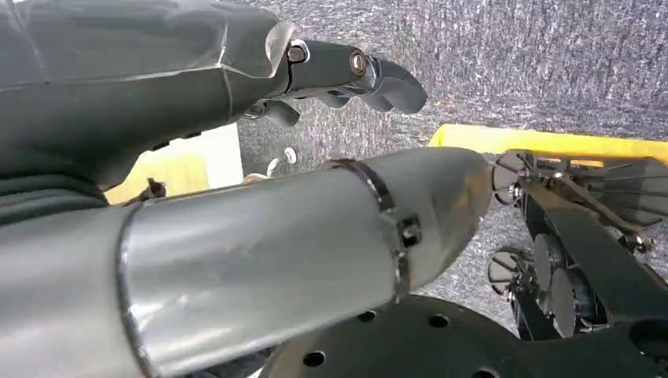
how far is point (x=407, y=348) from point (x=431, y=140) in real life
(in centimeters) 50.5cm.
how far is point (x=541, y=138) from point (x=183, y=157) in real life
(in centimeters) 77.1cm.
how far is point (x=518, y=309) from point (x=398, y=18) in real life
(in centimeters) 48.1cm.
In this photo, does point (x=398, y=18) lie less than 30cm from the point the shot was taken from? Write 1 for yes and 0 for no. 0
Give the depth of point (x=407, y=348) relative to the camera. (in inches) 5.0in.
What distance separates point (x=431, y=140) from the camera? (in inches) 23.2in.
